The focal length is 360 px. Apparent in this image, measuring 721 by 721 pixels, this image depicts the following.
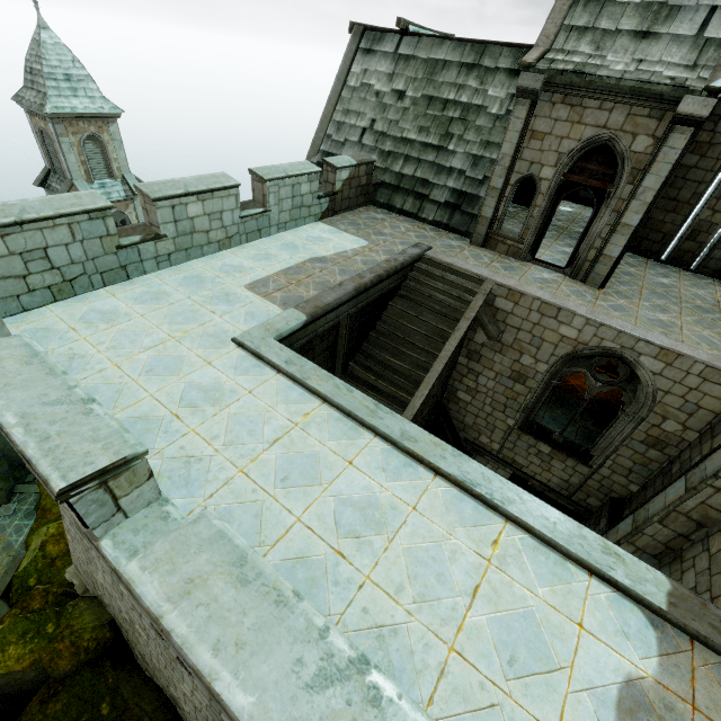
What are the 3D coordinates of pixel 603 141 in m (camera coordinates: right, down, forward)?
(6.44, -5.81, 9.56)

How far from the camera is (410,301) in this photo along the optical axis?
1120 centimetres

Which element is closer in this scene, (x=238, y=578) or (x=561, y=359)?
(x=238, y=578)

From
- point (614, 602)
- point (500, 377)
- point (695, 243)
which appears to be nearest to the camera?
point (614, 602)

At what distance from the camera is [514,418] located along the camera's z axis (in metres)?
12.4

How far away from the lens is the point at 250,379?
20.6 feet

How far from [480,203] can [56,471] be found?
1378cm

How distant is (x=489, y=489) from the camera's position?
16.6 feet

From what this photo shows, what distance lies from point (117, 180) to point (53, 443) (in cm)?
3986

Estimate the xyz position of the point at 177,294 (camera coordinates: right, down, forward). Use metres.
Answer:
(-4.07, -1.47, 8.02)

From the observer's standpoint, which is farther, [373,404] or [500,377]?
[500,377]

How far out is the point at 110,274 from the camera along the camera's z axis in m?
7.86

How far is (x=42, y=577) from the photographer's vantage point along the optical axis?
12.9 metres

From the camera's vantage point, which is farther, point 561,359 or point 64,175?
point 64,175

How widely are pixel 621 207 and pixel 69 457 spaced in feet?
42.0

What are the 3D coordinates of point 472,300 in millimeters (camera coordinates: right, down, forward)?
(3328, -1789, 10703)

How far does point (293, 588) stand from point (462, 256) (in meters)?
11.2

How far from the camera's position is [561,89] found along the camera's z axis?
31.0 ft

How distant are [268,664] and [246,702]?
191 millimetres

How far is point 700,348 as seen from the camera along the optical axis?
29.5 feet

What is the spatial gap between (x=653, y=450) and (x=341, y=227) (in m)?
11.6

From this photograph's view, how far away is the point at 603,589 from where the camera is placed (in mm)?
4293

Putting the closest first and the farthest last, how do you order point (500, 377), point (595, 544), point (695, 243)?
point (595, 544) → point (500, 377) → point (695, 243)
